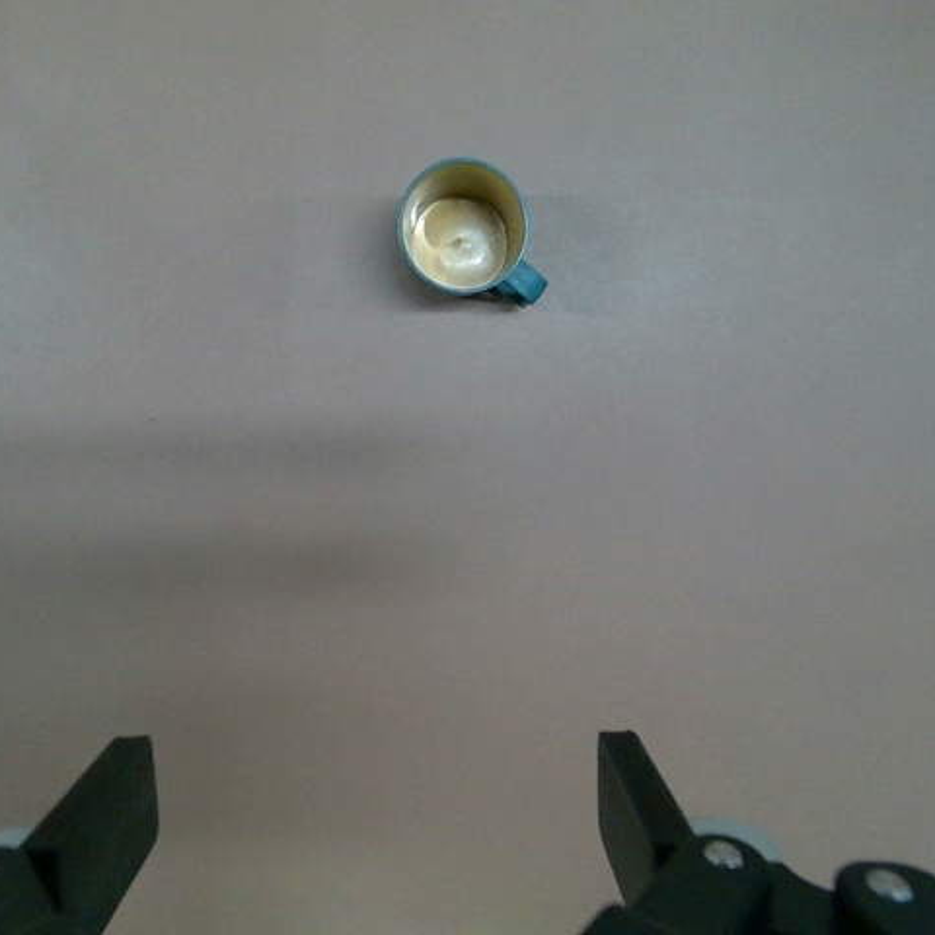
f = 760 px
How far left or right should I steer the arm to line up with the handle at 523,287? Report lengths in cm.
Right by 7.5 cm.

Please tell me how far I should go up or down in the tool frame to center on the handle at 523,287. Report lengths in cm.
Up by 14.0 cm.

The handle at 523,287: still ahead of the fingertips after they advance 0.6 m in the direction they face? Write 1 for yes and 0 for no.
0

